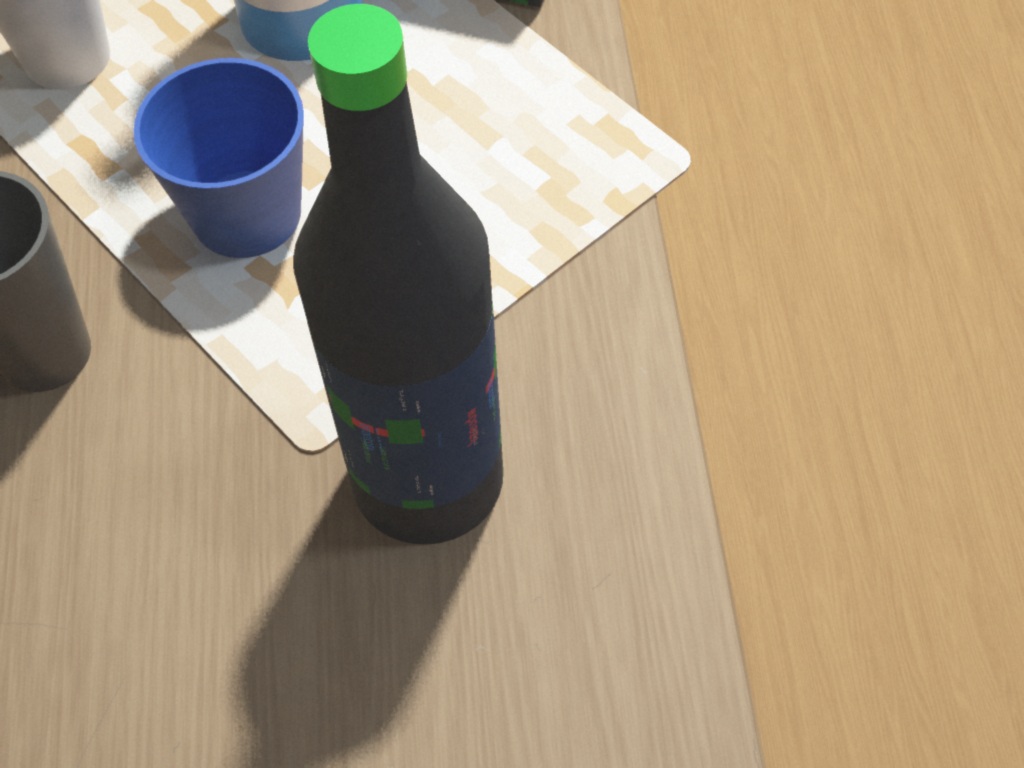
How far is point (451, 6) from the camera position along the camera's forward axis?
86.5 cm

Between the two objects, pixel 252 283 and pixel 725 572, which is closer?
pixel 725 572

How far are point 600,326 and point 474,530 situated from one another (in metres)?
0.135

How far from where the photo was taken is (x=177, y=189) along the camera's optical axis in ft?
2.323

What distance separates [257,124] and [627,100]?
216mm

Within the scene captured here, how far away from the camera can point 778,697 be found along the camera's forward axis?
4.565ft

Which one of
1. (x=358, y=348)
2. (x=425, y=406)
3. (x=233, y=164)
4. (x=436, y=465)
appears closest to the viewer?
(x=358, y=348)

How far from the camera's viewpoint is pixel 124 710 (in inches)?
25.35

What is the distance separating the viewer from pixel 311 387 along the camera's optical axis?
72.7 cm

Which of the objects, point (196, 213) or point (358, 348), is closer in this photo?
point (358, 348)

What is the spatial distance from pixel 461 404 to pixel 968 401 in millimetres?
1108

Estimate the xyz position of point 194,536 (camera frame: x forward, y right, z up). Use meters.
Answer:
(0.688, -0.155, -0.075)

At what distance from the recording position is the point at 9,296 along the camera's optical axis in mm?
650

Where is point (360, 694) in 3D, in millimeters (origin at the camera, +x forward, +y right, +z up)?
(645, -69, -142)

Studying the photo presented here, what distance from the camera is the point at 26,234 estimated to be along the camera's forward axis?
70.1 cm

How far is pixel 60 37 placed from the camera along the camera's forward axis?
2.620 feet

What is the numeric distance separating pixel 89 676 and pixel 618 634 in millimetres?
246
